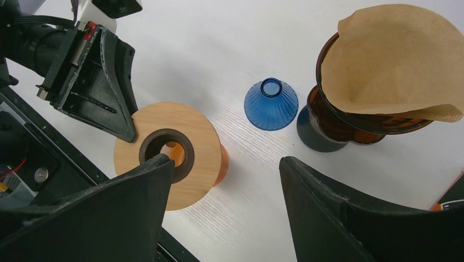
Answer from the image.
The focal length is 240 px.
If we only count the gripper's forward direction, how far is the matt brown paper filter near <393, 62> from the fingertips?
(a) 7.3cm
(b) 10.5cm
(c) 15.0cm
(b) 10.5cm
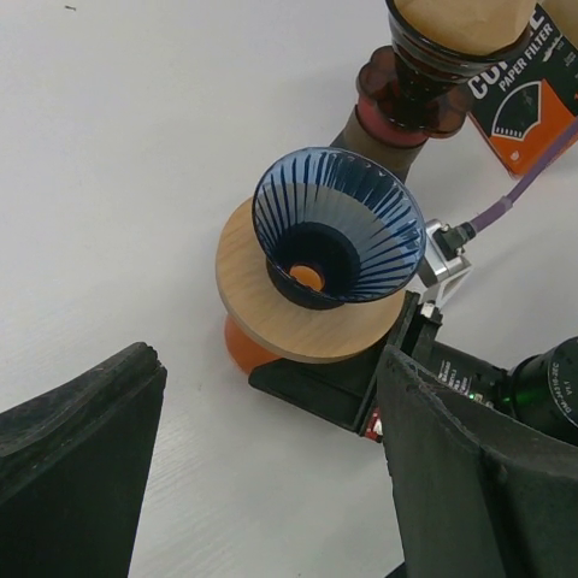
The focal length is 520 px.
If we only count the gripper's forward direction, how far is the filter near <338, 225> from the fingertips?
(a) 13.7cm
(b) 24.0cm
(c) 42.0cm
(a) 13.7cm
